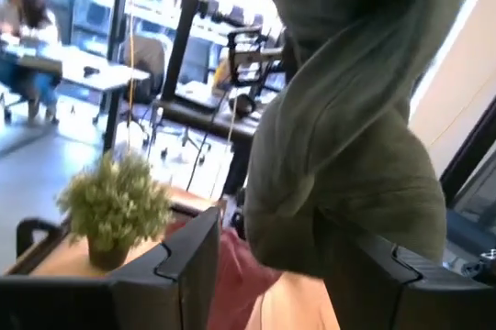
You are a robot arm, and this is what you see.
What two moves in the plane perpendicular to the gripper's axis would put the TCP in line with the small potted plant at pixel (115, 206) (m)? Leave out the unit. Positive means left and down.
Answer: 0.190, 0.154
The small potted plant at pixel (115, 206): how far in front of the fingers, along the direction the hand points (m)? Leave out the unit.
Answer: 0.308
